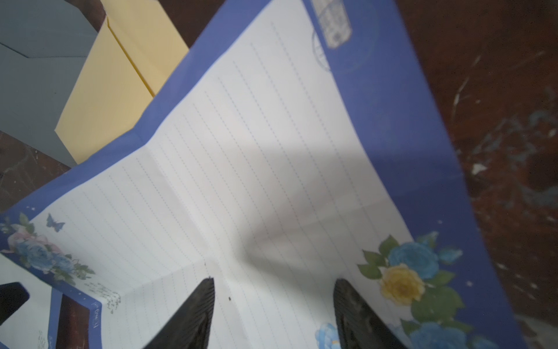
[INFO] depth to pixel column 93, row 44: 161 mm
[INFO] pixel column 495, row 215 distance from viewpoint: 80 mm
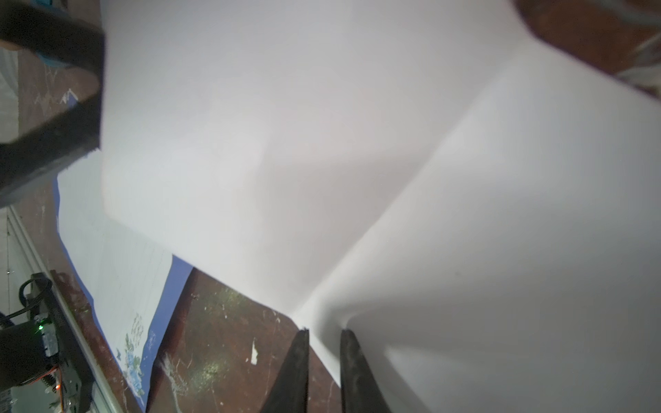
[INFO] depth to pixel column 102, row 304: 221 mm
[INFO] pixel column 593, row 248 distance from viewpoint: 59 mm
